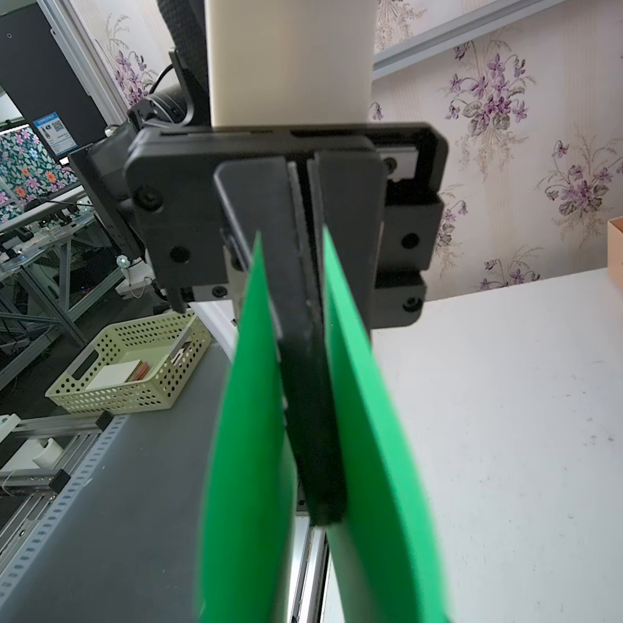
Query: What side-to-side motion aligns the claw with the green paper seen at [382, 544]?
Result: right 9 mm
